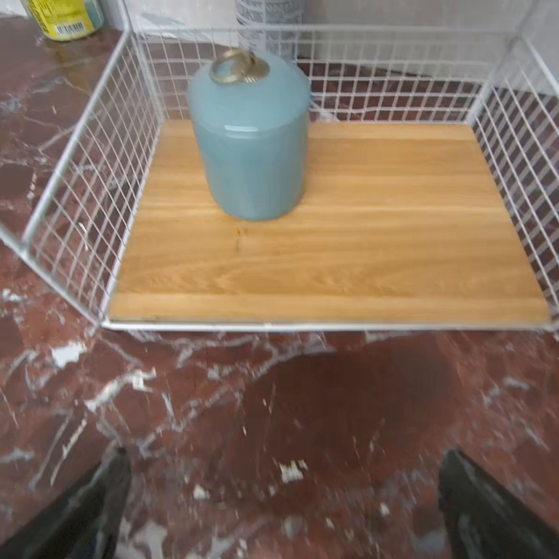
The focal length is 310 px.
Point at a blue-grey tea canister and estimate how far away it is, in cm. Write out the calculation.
Position in the image: (248, 92)
Opposite edges: (194, 131), (307, 138)
Apparent span = √((307 - 194)² + (138 - 131)²) = 113 px
Actual span ≈ 6.7 cm
Depth = focal length × actual span / apparent span = 310 × 6.7 / 113 = 18.4 cm
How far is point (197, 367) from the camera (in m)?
0.201
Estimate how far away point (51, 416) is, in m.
0.187
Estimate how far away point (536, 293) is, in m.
0.214
